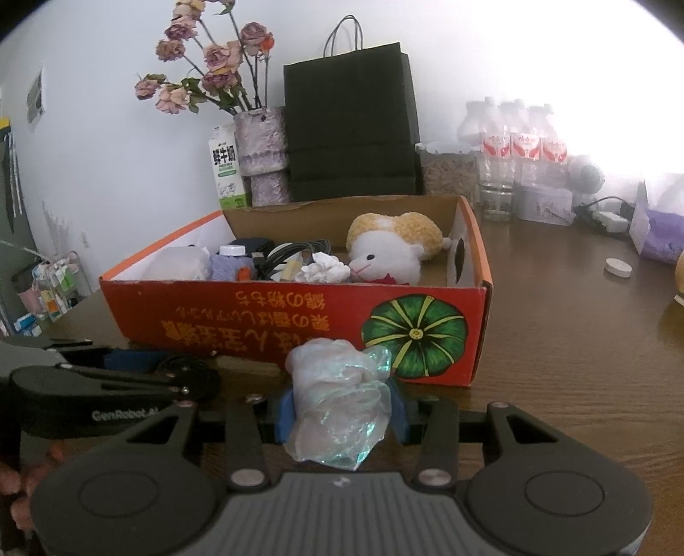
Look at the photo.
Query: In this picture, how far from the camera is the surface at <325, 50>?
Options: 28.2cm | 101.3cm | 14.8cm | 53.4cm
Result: 53.4cm
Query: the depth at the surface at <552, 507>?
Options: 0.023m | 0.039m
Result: 0.039m
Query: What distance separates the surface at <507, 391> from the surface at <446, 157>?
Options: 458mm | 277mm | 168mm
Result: 458mm
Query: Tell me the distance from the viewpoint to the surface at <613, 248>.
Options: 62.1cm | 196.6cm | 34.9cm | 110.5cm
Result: 34.9cm
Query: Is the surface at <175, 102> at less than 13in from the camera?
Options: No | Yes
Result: No
